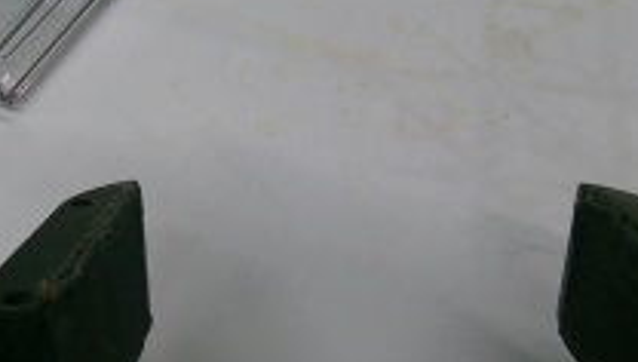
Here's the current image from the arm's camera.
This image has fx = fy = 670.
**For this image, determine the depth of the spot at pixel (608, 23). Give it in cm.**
roughly 16.3 cm

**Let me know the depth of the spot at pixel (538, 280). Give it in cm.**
roughly 12.3 cm

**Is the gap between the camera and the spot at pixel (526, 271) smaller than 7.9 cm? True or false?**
false

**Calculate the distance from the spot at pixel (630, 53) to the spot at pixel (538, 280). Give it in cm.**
roughly 6.7 cm

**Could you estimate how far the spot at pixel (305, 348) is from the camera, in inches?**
roughly 4.5 in

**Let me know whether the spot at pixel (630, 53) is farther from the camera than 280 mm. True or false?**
false

